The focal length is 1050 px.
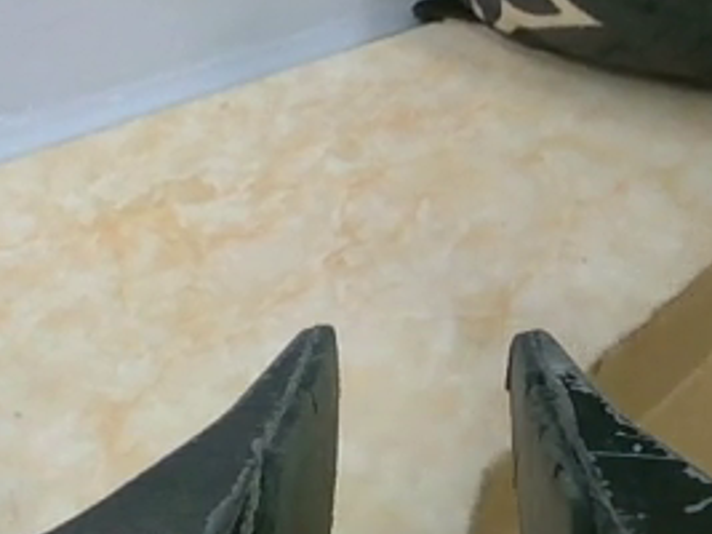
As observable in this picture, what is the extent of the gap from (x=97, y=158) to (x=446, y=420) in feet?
0.925

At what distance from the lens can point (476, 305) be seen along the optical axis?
560 mm

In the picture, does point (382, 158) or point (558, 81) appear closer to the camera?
point (382, 158)

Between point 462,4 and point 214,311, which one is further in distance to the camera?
point 462,4

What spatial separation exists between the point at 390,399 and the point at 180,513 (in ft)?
1.430

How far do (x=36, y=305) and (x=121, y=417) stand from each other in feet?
0.302

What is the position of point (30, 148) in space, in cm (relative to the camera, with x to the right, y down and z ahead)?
(-20.1, -7.4, 65.7)

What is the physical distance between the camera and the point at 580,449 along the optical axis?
9.9 centimetres

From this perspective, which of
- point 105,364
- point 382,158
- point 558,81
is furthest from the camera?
point 558,81

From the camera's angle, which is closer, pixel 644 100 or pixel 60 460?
pixel 60 460

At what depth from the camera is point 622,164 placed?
0.635 meters

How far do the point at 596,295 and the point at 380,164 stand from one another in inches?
6.26

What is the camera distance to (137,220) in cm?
60.9

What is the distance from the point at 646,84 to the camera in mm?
692

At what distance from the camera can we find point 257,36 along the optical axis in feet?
2.360

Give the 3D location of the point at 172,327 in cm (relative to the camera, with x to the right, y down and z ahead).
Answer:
(-9.5, 3.1, 55.4)

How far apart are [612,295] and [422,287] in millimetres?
104

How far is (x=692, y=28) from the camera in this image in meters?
0.605

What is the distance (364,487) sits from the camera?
486 millimetres

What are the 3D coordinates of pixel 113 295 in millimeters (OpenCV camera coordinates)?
(-130, 15, 571)

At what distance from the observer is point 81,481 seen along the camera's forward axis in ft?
1.615

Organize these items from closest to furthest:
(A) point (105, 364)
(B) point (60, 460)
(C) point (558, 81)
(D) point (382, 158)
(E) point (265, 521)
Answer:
1. (E) point (265, 521)
2. (B) point (60, 460)
3. (A) point (105, 364)
4. (D) point (382, 158)
5. (C) point (558, 81)

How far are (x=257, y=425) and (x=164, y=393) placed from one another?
0.428m
